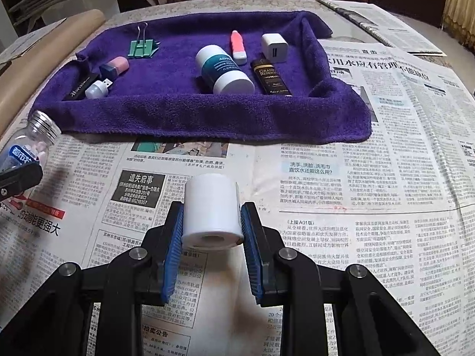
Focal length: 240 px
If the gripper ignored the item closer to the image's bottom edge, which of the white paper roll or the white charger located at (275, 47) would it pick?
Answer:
The white charger.
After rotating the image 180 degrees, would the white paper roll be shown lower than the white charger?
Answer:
No.
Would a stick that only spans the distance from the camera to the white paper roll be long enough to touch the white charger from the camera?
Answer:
No.
